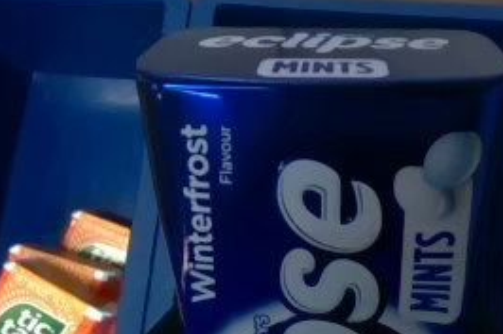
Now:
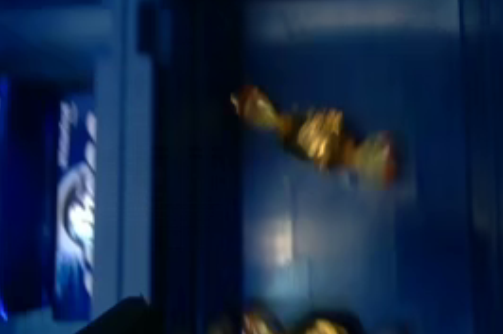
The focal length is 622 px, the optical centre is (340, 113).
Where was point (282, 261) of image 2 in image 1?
out of view
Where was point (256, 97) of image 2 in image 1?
out of view
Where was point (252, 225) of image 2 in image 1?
out of view
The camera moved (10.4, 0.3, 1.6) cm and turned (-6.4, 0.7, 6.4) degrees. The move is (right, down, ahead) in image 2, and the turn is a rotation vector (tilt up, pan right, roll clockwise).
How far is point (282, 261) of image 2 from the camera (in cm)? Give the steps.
Same point in image 1: out of view, so can't triangulate
Estimated depth ~ 21.6 cm
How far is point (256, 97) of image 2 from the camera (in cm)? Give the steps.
Same point in image 1: out of view, so can't triangulate
Estimated depth ~ 21.8 cm
